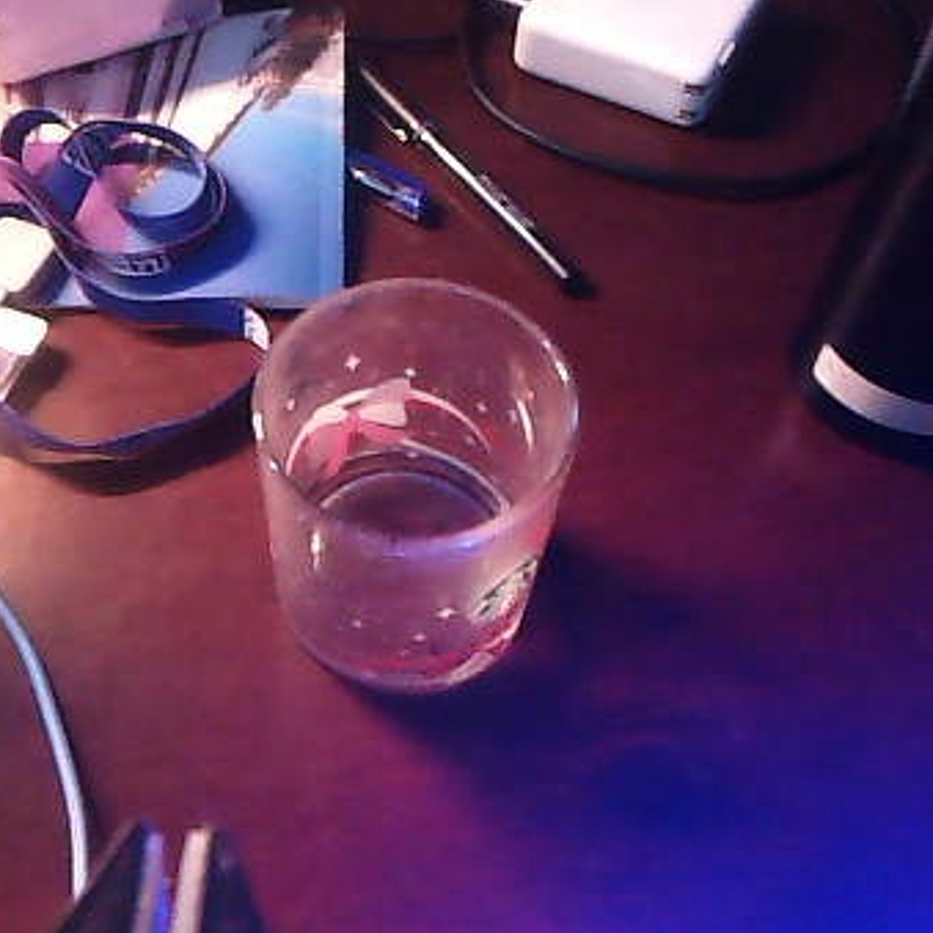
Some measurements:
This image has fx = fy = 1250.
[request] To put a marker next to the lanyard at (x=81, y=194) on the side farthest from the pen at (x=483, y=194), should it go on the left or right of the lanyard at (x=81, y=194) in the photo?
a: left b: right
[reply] a
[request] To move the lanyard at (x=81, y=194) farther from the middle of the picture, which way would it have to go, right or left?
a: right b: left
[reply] b
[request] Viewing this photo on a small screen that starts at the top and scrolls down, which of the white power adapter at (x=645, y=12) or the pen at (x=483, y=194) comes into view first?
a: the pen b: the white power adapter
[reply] b
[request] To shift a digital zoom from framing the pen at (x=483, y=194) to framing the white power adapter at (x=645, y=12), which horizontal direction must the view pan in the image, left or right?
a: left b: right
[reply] b
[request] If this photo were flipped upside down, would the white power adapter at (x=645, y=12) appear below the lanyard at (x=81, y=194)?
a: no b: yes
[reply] b
